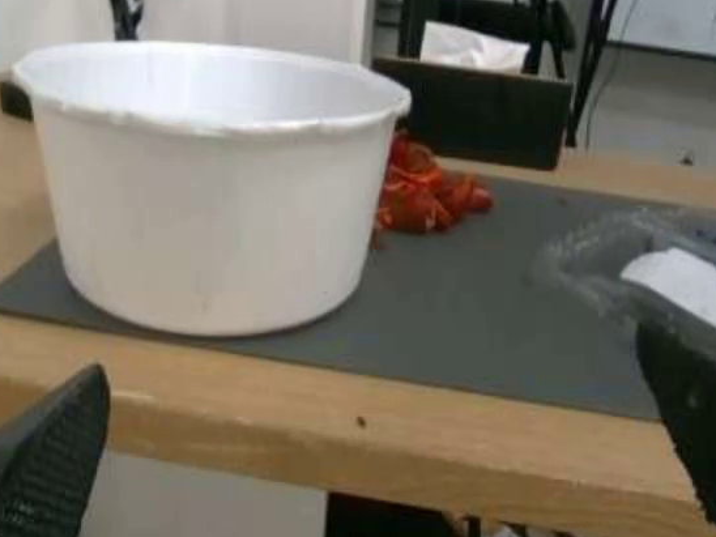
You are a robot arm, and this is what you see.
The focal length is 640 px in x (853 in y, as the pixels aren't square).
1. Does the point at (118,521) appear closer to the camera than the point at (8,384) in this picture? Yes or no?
No.
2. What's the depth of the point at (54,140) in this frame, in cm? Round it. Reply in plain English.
Approximately 30 cm.
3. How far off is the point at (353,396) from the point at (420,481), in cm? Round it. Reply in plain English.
5 cm
